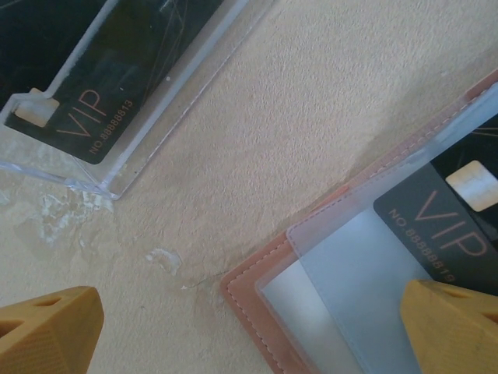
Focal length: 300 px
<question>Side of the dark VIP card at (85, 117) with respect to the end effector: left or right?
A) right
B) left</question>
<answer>B</answer>
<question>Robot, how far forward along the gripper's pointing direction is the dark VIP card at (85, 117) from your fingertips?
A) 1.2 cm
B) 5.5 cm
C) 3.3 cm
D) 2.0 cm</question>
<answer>C</answer>
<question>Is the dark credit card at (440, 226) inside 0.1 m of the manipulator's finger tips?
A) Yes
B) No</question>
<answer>A</answer>
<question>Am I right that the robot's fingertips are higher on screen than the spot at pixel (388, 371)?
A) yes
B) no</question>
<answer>A</answer>
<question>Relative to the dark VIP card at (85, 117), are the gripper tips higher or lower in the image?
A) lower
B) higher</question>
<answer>A</answer>
